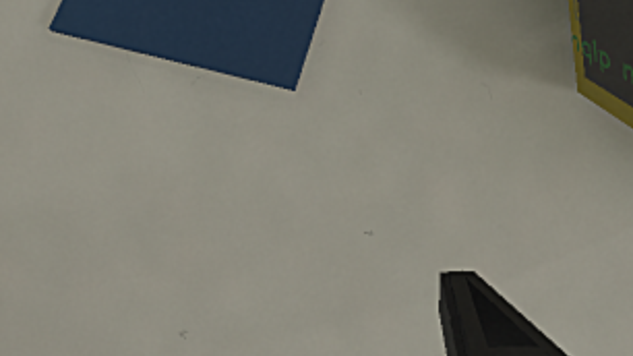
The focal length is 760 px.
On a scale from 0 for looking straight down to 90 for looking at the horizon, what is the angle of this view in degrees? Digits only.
19

